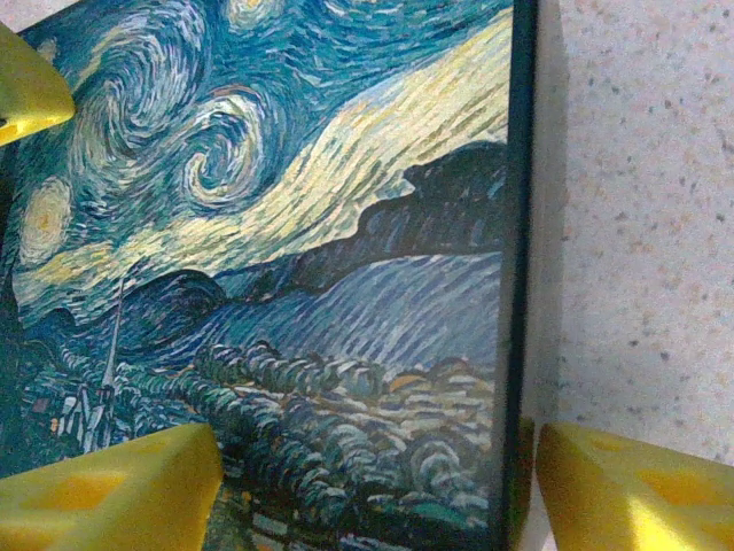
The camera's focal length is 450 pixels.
**Question:** If you measured straight from the surface at (493, 526) to the surface at (226, 352) with a ruler, what would you get? Roughly is fine. Reply in plain English.
**Answer:** About 0.06 m, straight-line.

**Question:** What is the depth value of the surface at (371, 387)? Roughly is fine. Reply in plain English.
**Answer:** Depth: 0.08 m.

**Question:** Please estimate how far the surface at (711, 20) lies from the surface at (371, 387). Roughly is fine. Reply in plain English.
**Answer:** 0.16 m

**Question:** What's the additional depth of the surface at (8, 210) compared with the surface at (677, 495)? Roughly is fine. Reply in plain English.
**Answer:** About 0.09 m further away.

**Question:** In terms of depth, which comes first from the camera: the surface at (170, 491) or the surface at (711, 20)? Reply in plain English.
**Answer:** The closer one is the surface at (170, 491).

**Question:** Tell me: the surface at (493, 526) or the surface at (226, 352), which is nearer the camera? Reply in plain English.
**Answer:** The closer one is the surface at (493, 526).

